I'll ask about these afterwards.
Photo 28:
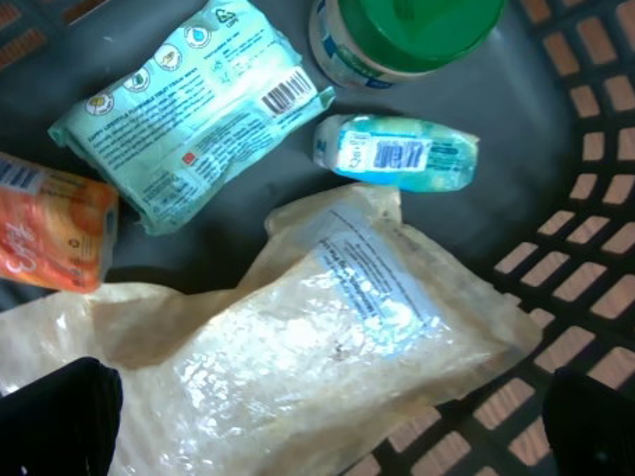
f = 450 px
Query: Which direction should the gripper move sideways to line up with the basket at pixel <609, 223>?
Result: right
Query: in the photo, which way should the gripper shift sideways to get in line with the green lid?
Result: right
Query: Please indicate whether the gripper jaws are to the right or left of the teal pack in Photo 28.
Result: right
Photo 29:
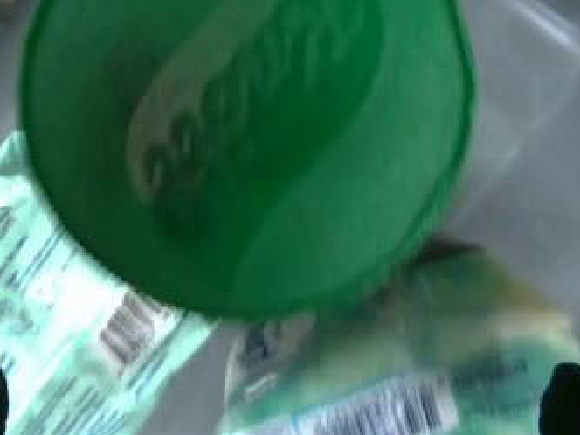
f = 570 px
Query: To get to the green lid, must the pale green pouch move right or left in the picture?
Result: right
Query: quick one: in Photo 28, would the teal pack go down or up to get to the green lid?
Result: up
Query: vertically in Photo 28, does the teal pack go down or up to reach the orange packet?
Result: down
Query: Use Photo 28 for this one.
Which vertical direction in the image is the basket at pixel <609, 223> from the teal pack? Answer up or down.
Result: down
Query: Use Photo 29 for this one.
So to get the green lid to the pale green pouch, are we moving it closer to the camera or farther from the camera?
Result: farther
